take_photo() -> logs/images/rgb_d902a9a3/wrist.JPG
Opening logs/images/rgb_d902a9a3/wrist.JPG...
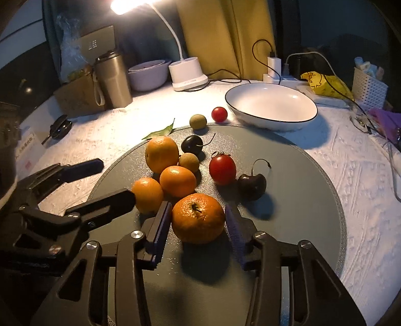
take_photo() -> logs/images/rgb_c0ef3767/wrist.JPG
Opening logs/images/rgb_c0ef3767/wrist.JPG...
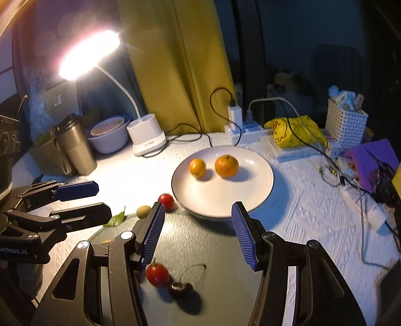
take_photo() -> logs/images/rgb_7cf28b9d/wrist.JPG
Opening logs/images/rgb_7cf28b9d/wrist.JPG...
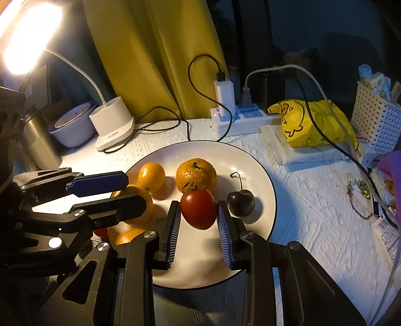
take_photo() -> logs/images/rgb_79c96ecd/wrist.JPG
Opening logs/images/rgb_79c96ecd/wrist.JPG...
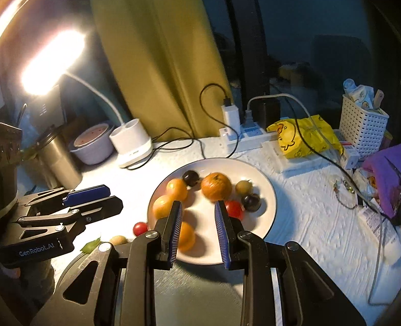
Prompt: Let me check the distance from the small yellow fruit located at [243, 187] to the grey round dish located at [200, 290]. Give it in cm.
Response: 14.8 centimeters.

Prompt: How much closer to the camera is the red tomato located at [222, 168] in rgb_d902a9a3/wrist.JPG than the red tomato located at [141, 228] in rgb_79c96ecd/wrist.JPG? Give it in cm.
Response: 4.1 centimeters.

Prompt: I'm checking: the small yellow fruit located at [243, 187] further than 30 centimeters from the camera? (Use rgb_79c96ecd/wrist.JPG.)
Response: No.

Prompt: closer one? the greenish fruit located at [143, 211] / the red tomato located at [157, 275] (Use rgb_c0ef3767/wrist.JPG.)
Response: The red tomato.

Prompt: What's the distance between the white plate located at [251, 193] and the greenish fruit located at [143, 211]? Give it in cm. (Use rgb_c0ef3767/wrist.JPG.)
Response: 17.9 centimeters.

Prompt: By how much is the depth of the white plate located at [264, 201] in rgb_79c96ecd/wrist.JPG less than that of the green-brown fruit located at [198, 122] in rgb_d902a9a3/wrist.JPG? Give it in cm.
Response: 3.4 centimeters.

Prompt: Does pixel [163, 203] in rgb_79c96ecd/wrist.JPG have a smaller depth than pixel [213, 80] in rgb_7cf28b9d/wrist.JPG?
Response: Yes.

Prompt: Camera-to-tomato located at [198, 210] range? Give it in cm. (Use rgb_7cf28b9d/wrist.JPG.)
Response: 10.7 centimeters.

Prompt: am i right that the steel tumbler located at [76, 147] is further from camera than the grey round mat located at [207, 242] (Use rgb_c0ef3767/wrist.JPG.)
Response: Yes.

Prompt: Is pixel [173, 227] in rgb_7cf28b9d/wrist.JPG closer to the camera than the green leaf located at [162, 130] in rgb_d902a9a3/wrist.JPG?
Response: Yes.

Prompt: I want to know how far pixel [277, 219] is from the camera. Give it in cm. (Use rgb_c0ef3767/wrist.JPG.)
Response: 20.7 centimeters.

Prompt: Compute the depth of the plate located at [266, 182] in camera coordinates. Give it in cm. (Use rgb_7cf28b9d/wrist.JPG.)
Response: 14.7 centimeters.

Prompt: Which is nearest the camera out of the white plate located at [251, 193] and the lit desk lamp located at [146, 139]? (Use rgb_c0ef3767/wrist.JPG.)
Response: The white plate.

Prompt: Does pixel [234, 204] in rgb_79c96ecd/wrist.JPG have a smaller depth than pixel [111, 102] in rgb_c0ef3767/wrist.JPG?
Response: Yes.

